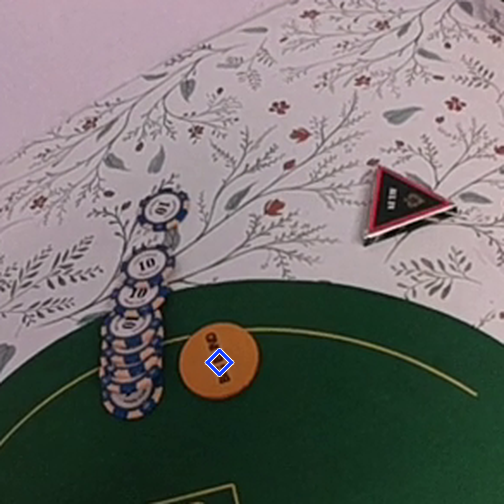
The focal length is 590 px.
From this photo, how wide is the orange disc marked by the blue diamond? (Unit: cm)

My estimate is 4.8 cm.

